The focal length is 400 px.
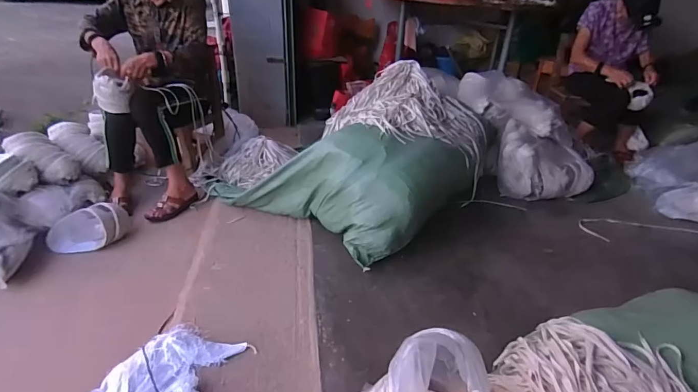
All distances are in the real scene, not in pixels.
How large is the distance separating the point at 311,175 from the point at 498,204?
890 mm

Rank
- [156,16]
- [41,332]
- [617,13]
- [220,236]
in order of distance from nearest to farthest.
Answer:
[41,332] < [220,236] < [156,16] < [617,13]

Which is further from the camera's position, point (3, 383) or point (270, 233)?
point (270, 233)

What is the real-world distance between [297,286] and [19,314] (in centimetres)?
82.0

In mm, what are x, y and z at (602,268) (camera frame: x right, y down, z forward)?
(1050, 301, 1613)

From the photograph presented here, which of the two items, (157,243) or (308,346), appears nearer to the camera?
(308,346)

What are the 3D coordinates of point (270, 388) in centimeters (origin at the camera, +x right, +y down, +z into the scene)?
(-19.6, 48.5, 100.3)

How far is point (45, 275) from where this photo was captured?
55.28 inches

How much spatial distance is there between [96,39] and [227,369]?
4.785ft

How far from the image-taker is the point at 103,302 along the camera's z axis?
4.404ft

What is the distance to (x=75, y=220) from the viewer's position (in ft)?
5.105

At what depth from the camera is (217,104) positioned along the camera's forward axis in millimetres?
2160

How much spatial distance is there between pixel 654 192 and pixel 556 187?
0.742 m

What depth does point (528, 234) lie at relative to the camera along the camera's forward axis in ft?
5.652

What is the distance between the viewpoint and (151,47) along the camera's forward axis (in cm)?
188.3

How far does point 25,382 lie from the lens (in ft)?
3.645

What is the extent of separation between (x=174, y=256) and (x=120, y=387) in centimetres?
62.4

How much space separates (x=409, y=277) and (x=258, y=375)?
0.598 metres

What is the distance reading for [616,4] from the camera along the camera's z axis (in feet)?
7.262

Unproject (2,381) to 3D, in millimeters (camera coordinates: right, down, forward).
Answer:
(-915, 494, 1083)

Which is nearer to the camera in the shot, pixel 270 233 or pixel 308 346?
pixel 308 346

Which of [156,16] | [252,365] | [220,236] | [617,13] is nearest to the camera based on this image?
[252,365]

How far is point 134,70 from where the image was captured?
1630 millimetres
